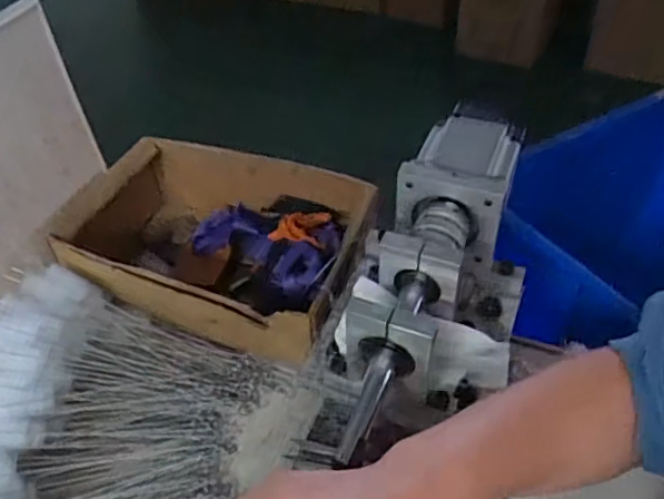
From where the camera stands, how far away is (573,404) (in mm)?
374

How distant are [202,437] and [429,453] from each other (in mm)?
270

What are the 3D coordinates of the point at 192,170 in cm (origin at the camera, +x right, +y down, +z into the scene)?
(-16.1, -9.1, 72.4)

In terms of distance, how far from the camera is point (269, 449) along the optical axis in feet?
1.755

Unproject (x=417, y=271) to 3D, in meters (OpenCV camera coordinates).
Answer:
(0.064, 0.016, 0.470)

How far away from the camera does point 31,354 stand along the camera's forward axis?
0.506 metres

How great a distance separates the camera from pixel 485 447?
0.340 m

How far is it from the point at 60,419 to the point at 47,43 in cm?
33.5

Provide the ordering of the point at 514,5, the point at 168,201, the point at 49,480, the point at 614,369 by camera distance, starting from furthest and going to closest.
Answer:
the point at 168,201, the point at 514,5, the point at 49,480, the point at 614,369

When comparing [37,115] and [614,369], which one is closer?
[614,369]

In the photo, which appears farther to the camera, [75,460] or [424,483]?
[75,460]

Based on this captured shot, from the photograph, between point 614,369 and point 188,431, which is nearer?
point 614,369

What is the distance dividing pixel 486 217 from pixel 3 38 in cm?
43.4

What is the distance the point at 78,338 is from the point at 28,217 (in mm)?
144

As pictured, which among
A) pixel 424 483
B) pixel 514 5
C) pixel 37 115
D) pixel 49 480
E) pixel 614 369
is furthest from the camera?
pixel 37 115

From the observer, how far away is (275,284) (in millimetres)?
608

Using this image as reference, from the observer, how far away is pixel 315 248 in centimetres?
60.6

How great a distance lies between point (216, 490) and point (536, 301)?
1.320 feet

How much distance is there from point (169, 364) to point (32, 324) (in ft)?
0.391

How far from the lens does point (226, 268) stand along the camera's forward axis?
0.668 metres

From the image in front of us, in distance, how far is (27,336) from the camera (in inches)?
20.12

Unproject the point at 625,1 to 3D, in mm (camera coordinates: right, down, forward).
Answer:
(275, -232, 597)

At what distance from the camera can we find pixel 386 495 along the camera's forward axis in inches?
11.47
